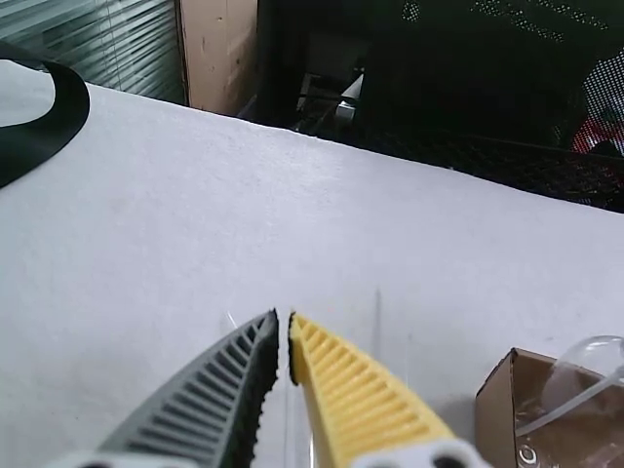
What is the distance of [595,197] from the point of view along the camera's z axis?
0.628 m

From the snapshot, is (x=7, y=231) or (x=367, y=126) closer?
(x=7, y=231)

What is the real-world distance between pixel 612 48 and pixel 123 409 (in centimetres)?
67.8

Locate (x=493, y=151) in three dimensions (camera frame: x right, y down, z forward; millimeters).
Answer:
(257, -118, 625)

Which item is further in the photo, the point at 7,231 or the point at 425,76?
the point at 425,76

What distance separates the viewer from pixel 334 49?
1606mm

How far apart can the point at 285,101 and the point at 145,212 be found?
145.0 cm

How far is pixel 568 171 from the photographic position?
2.020 ft

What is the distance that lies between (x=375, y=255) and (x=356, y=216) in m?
0.046

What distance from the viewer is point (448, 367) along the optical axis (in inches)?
11.03

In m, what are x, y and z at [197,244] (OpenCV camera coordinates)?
(-0.086, 0.007, 0.329)

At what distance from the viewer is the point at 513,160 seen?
622 millimetres

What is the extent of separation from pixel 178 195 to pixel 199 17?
2.616ft

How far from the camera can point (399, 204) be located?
0.396 m

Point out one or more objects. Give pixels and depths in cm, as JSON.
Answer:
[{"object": "bottle", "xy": [586, 376], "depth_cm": 18.7}]

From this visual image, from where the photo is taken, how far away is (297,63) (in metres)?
1.654

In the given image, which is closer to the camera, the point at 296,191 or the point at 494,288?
the point at 494,288

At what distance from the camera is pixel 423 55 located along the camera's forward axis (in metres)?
0.594
